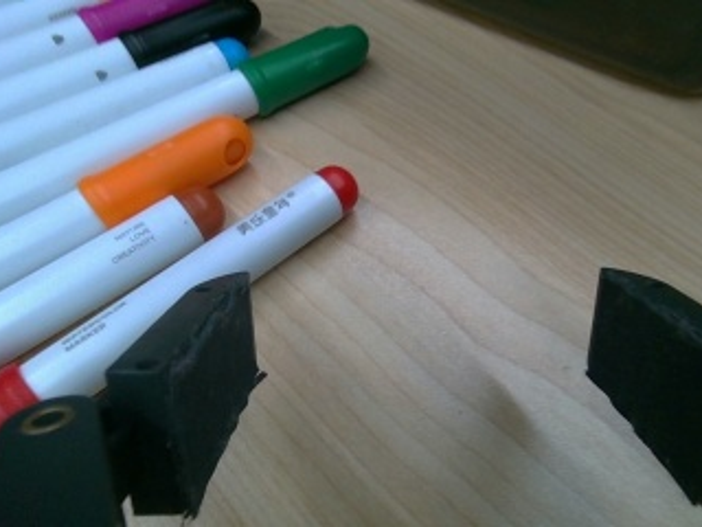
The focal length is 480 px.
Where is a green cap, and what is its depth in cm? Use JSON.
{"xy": [288, 71], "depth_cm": 15.3}
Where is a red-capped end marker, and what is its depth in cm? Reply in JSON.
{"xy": [336, 176], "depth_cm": 13.4}
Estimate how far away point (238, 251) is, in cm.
12.2
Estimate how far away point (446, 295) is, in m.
0.133
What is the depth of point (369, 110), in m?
0.164
